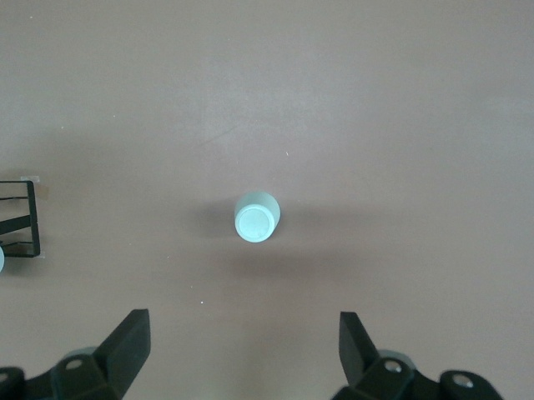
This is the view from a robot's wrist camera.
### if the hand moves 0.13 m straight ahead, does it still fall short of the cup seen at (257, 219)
yes

